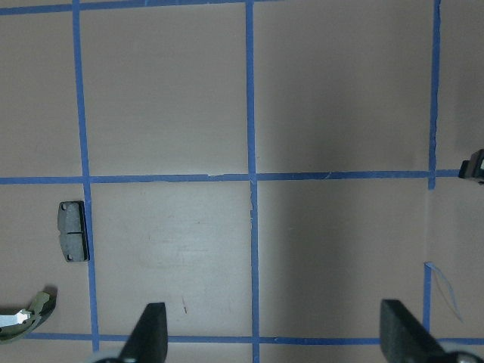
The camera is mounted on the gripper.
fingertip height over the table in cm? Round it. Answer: 33 centimeters.
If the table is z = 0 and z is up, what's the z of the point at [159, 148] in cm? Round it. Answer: 0 centimeters.
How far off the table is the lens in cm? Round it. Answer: 49 centimeters.
